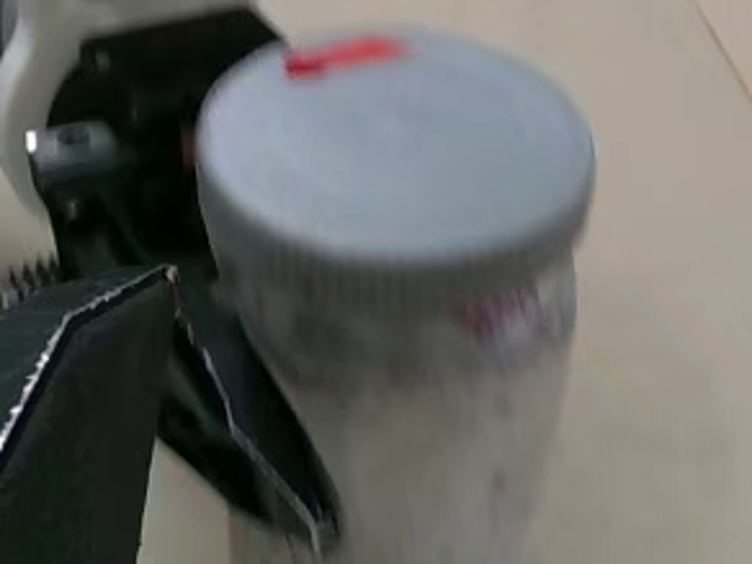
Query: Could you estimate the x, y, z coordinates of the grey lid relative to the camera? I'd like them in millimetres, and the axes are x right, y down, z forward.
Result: -4, -4, 138
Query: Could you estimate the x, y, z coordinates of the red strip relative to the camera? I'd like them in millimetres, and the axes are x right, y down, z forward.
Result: -7, -22, 157
